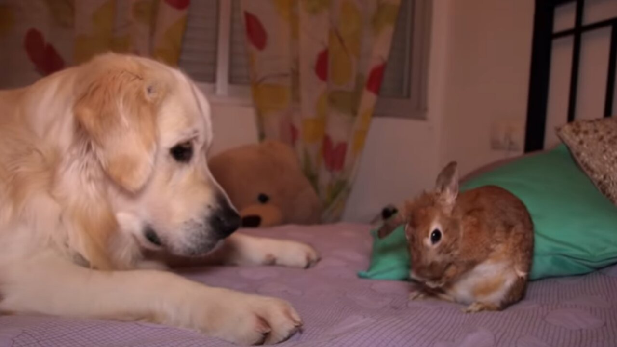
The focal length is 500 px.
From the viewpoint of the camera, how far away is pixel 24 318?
0.86 meters

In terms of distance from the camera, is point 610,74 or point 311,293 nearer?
point 311,293

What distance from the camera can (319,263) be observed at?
144 cm

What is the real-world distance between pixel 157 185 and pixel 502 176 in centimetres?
93

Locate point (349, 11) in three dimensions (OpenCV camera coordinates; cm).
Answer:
(21, -84, 257)

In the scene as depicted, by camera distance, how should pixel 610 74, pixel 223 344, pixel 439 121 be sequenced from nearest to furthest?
pixel 223 344, pixel 610 74, pixel 439 121

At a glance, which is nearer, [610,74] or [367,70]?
[610,74]

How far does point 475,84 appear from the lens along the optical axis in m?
2.64

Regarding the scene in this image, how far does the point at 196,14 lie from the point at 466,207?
1978mm

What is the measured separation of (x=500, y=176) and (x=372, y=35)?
148cm

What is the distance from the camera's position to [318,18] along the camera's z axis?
2.51m

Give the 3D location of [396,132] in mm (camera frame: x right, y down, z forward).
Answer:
(513, -241, 2918)

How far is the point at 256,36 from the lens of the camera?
2.46 metres

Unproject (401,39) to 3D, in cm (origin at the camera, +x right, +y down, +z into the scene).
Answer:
(56, -81, 302)

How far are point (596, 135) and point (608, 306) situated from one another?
0.61m

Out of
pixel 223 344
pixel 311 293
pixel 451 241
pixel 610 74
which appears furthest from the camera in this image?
pixel 610 74

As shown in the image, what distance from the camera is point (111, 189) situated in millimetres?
1082

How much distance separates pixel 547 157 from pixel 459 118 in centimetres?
129

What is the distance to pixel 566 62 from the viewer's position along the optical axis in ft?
6.73

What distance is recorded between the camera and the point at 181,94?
1.14 metres

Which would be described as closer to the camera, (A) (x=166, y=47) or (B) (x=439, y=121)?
(A) (x=166, y=47)

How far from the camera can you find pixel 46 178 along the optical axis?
104 cm

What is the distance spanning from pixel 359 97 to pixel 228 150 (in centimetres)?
78
